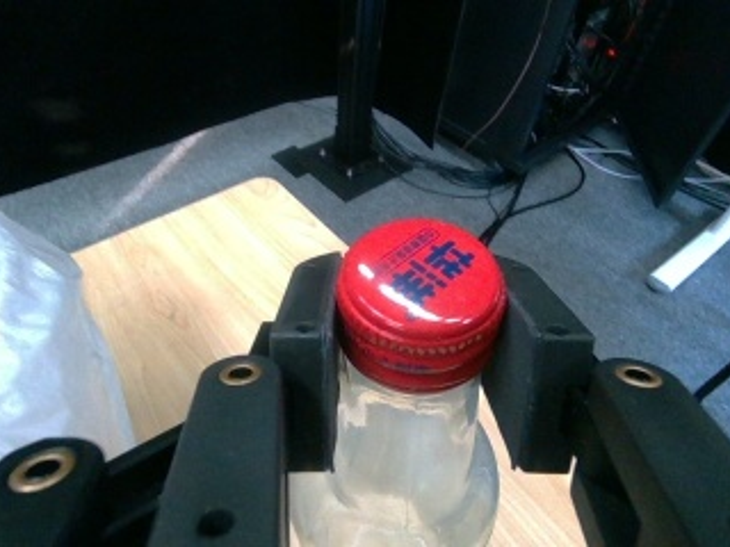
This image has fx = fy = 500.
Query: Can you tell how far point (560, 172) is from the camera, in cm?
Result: 175.6 cm
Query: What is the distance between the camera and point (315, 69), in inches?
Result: 60.3 in
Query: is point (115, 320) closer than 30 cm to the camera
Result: No
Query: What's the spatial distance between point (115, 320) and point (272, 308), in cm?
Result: 15.3 cm
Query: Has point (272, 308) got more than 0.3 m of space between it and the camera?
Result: Yes
